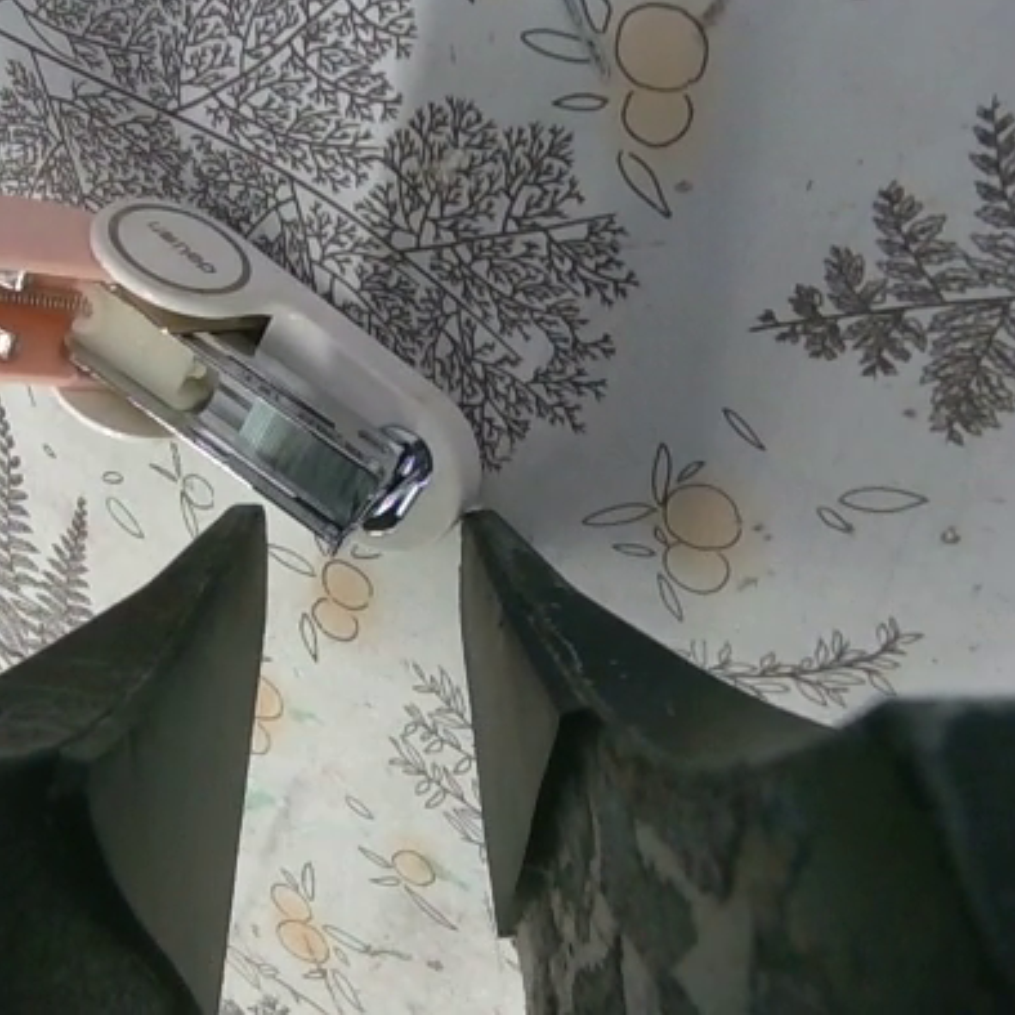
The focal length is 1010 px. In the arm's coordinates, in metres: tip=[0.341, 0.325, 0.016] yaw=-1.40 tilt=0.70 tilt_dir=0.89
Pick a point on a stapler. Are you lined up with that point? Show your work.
Stapler: pixel (179, 336)
Where the gripper would land, going straight down: (362, 534)
Offset right in the picture ≈ -0.024 m
Offset up in the picture ≈ 0.030 m
Picture right, in the arm's axes = (cos(yaw), sin(yaw)) = (cos(-1.40), sin(-1.40)) = (0.170, -0.985)
Picture up, in the arm's axes = (-sin(yaw), cos(yaw)) = (0.985, 0.170)
Move = offset right * picture right + offset up * picture up = -0.024 * (0.170, -0.985) + 0.030 * (0.985, 0.170) = (0.025, 0.029) m
Goal = tip + move = (0.341, 0.325) + (0.025, 0.029) = (0.366, 0.354) m
Length of the move = sqrt(0.025^2 + 0.029^2) = 0.038 m
Lined up (within 0.02 m)? 0.038 >= 0.02, so no
